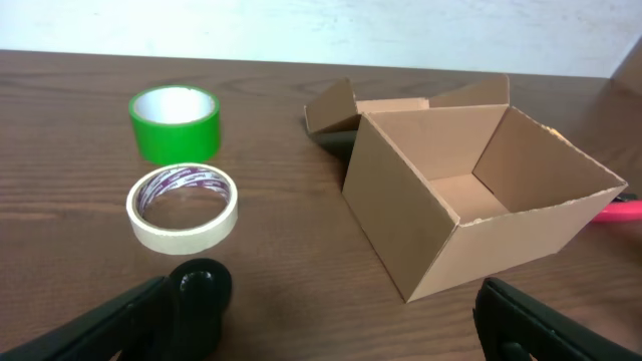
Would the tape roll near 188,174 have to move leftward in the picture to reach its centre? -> No
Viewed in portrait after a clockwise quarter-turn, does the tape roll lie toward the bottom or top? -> Top
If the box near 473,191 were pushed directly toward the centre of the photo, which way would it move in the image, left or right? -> Left
